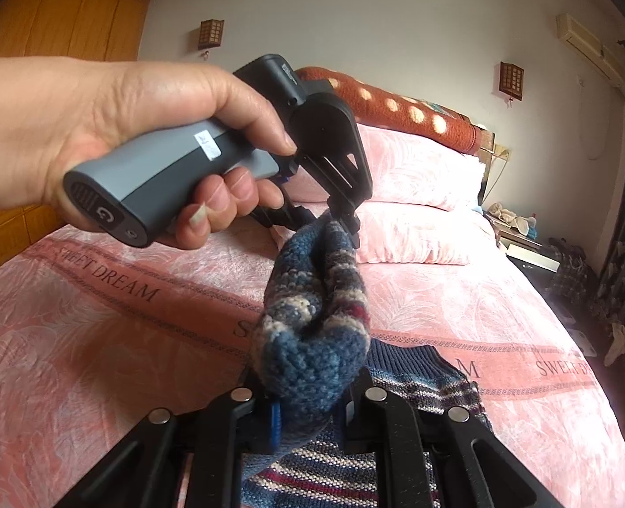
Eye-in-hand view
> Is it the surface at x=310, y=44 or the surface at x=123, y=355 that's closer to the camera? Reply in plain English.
The surface at x=123, y=355 is in front.
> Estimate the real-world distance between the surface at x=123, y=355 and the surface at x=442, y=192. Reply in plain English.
75.3 cm
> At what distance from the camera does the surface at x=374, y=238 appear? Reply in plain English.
About 60.3 cm.
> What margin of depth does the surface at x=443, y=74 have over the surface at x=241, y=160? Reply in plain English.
119.8 cm farther.
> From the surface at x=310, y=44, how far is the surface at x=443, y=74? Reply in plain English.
The distance is about 87.7 cm.
